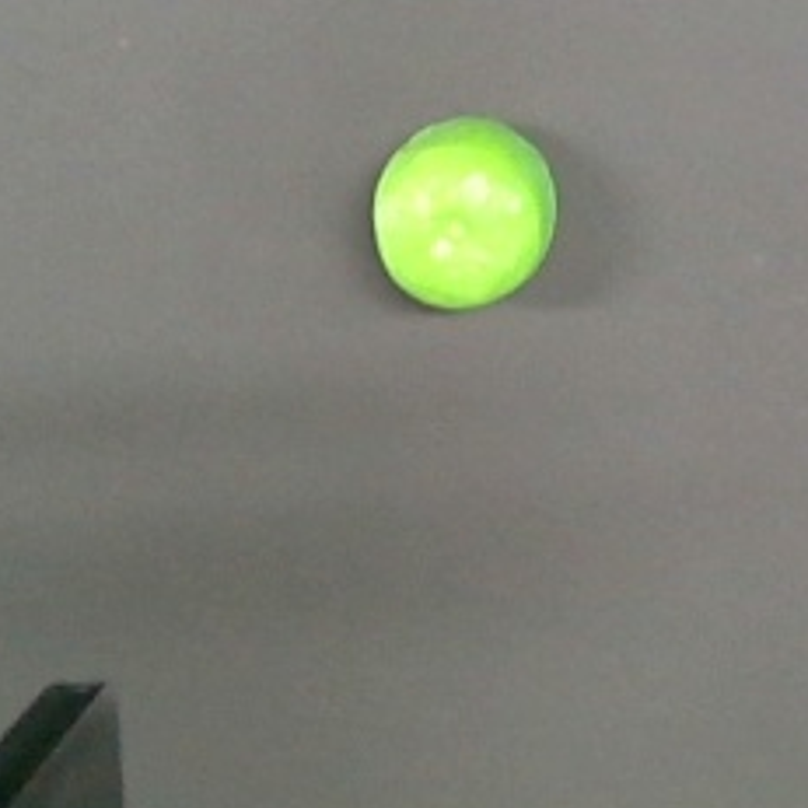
A grasp on the apple at column 470, row 215 requires a jaw opening of about 2.9in.
The depth of the apple at column 470, row 215 is 20.9in.
